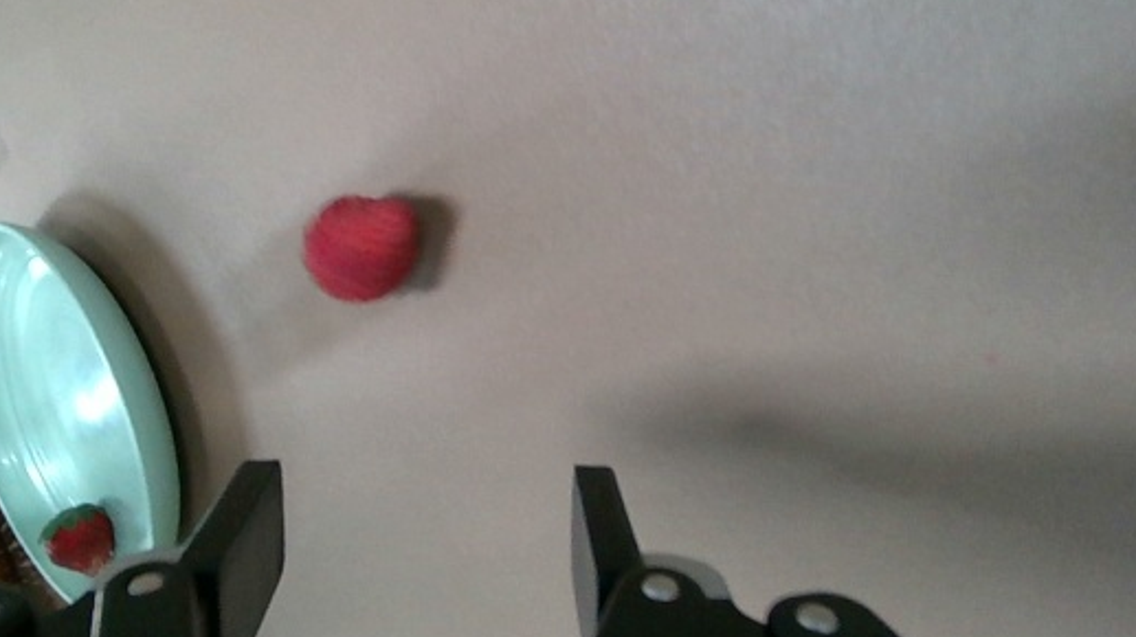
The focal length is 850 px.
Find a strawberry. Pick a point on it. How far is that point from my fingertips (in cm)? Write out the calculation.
Where the fingertips would meet: at (430, 508), depth: about 16.4 cm
Strawberry: at (78, 537), depth: about 40.8 cm
Ahead = object depth - fingertip depth = 40.8 - 16.4 = 24.4 cm
Right of the fingertips: about -18.7 cm
Down from the fingertips: about 10.4 cm
Distance = sqrt(ahead^2 + right^2 + down^2) = sqrt(24.4^2 + (-18.7)^2 + 10.4^2) = 32.5 cm
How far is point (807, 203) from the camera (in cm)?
17.3
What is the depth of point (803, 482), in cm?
18.6
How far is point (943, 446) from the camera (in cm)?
16.6
